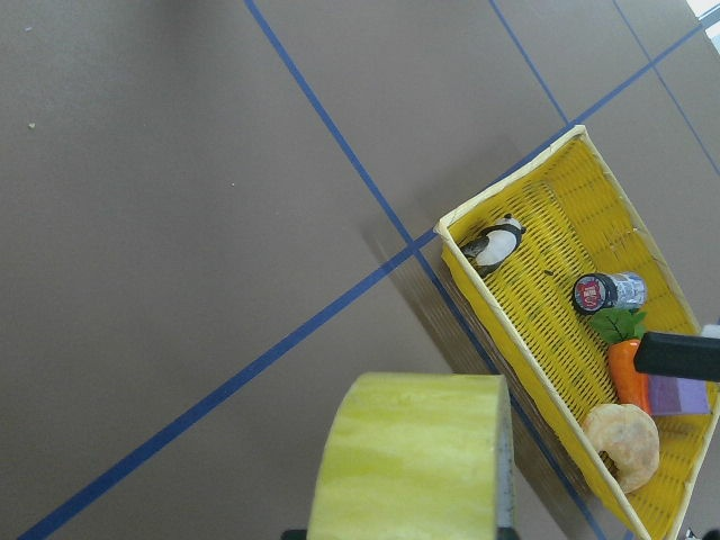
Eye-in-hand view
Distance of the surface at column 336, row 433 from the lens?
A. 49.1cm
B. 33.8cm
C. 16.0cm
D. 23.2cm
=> C
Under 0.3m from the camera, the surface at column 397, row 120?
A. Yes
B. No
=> B
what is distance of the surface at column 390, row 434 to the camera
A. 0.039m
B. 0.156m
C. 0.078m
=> B
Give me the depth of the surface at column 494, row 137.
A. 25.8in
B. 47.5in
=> A
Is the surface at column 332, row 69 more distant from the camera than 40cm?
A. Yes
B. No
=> A
